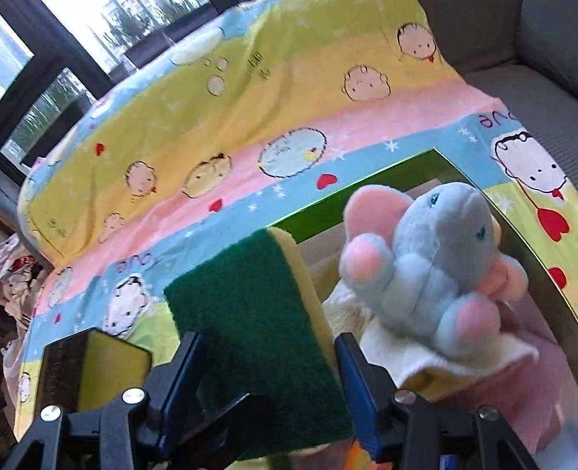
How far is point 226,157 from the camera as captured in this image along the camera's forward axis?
1.530ft

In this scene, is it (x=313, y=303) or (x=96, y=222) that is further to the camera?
(x=96, y=222)

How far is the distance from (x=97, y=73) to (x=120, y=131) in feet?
2.359

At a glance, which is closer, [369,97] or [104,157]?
[369,97]

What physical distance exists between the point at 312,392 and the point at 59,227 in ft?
2.296

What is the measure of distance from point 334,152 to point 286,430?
0.332 m

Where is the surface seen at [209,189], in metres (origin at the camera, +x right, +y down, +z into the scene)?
(-0.119, -0.070, 0.436)

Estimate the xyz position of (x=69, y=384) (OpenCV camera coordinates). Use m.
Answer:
(-0.211, 0.139, 0.201)

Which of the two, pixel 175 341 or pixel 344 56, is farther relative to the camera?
pixel 344 56

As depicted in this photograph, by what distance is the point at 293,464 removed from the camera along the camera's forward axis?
0.144 m

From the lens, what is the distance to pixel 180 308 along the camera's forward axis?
0.124 meters

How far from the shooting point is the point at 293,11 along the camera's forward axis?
1.247ft

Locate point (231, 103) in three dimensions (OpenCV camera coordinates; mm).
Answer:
(-93, -221, 455)

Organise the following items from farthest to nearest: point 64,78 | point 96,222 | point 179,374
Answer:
point 64,78
point 96,222
point 179,374

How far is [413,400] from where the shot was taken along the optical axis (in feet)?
0.227

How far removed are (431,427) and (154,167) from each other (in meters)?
0.554

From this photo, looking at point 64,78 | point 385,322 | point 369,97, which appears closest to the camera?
point 385,322

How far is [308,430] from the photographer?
0.095 meters

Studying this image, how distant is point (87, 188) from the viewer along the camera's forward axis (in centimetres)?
50.7

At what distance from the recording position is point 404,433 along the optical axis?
0.061 m

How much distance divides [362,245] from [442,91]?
0.376 metres

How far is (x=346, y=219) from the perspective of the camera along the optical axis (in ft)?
0.640

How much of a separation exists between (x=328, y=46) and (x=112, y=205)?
50.5 cm
